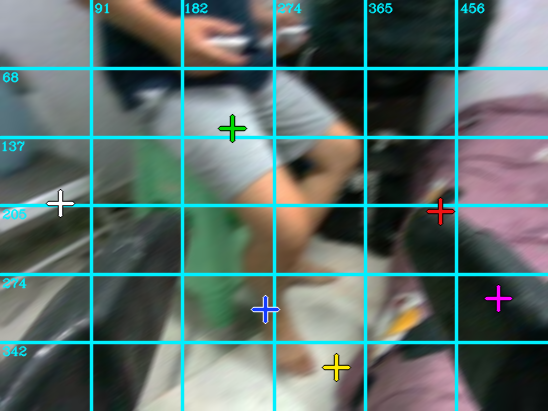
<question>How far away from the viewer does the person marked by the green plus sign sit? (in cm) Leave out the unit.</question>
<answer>65.4</answer>
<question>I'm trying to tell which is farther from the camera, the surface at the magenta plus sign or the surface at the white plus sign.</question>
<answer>surface at the white plus sign</answer>
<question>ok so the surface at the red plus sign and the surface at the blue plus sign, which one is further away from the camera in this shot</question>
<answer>surface at the blue plus sign</answer>
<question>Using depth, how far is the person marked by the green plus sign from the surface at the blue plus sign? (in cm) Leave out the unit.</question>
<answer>44.6</answer>
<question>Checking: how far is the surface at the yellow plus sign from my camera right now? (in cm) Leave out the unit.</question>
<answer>92.7</answer>
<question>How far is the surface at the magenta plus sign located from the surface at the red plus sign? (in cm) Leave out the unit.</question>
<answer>3.1</answer>
